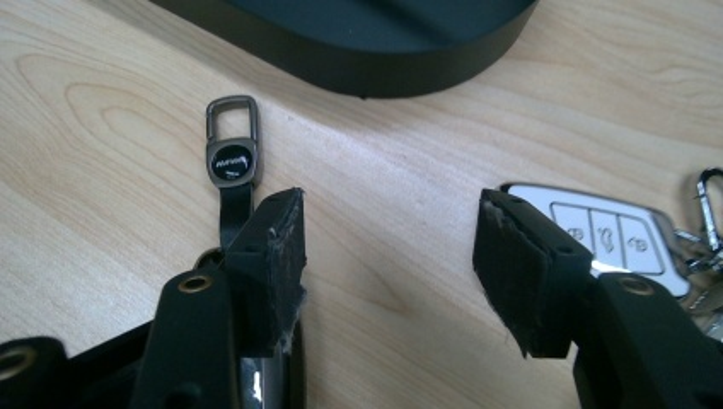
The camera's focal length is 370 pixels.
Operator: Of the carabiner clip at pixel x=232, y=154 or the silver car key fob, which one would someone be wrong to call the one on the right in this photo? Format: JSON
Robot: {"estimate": "the carabiner clip"}
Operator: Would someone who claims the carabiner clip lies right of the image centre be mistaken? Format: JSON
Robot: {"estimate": "yes"}
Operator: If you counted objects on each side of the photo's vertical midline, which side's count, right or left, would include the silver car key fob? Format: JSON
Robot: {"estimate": "right"}
